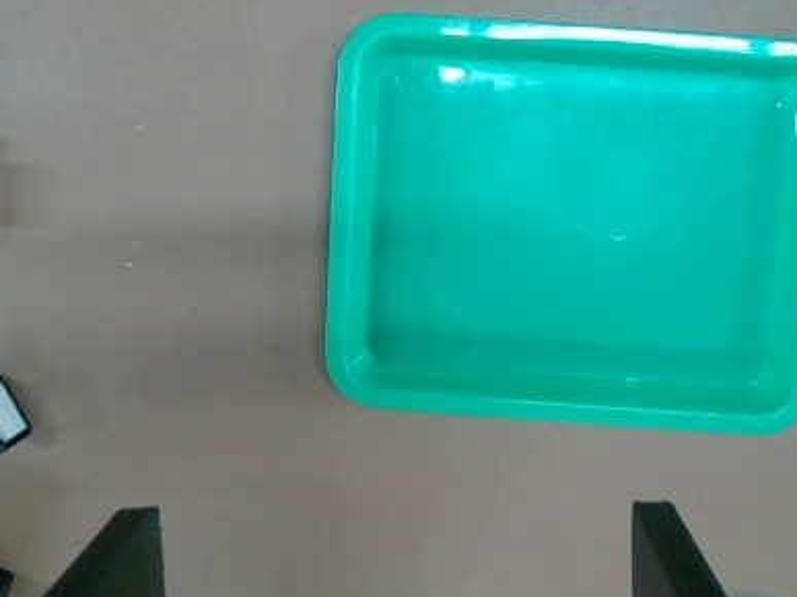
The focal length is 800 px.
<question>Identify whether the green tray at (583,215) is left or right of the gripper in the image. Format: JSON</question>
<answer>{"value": "right"}</answer>
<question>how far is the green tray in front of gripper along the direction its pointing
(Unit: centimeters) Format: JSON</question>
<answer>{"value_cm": 39.0}</answer>
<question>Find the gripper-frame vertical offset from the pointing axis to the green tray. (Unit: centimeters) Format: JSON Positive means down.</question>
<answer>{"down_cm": -2.3}</answer>
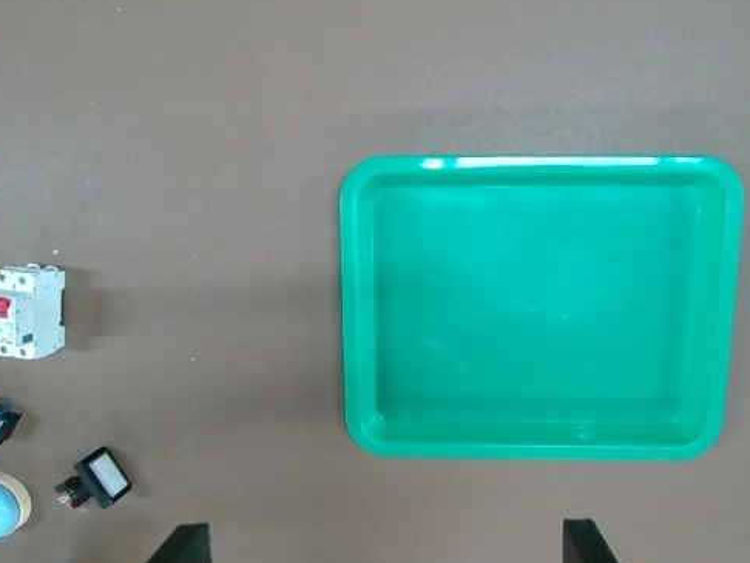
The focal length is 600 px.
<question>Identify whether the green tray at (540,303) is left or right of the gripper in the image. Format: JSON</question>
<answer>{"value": "right"}</answer>
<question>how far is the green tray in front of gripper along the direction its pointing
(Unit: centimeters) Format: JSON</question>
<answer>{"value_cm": 37.6}</answer>
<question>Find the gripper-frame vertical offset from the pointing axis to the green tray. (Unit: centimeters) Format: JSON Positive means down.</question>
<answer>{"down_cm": -2.6}</answer>
